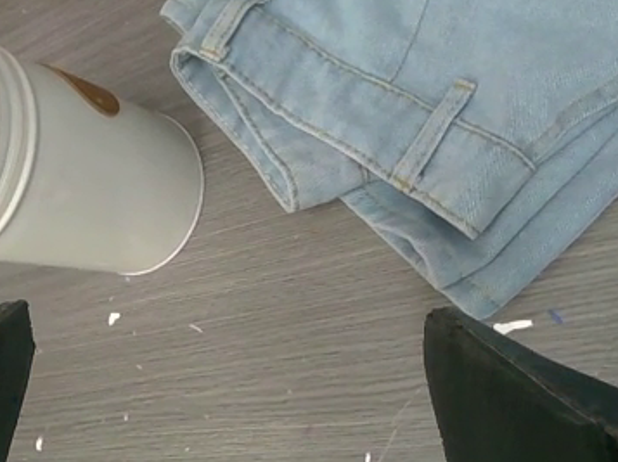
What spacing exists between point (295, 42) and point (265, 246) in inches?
4.40

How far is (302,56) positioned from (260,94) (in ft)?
0.100

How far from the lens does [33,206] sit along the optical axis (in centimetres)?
29.7

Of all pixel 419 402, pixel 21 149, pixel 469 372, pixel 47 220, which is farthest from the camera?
pixel 419 402

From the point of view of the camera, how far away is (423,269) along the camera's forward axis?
318 mm

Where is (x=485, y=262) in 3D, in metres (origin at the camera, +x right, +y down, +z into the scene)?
(0.076, 0.014, 0.305)

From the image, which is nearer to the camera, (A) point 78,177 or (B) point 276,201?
(A) point 78,177

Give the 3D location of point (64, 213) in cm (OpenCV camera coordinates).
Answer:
(-11.7, -0.8, 31.6)

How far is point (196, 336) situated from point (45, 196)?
13.6 centimetres

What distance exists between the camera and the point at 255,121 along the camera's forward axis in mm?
365

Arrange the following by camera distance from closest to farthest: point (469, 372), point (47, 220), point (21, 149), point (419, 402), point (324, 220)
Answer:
point (469, 372), point (21, 149), point (47, 220), point (419, 402), point (324, 220)

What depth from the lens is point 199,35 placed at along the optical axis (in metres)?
0.341

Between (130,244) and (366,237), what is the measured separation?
0.425ft

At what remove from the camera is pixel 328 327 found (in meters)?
0.362

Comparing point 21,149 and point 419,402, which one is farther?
point 419,402

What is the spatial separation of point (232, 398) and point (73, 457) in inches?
5.14

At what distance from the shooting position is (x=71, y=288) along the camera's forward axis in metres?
0.446

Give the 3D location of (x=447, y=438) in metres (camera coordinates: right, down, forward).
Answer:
(0.027, 0.041, 0.138)

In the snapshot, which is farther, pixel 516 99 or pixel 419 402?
pixel 419 402

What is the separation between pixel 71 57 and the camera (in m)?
0.470

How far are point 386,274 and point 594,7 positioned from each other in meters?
0.151

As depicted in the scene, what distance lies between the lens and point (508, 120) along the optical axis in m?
0.302

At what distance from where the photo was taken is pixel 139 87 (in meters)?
0.439
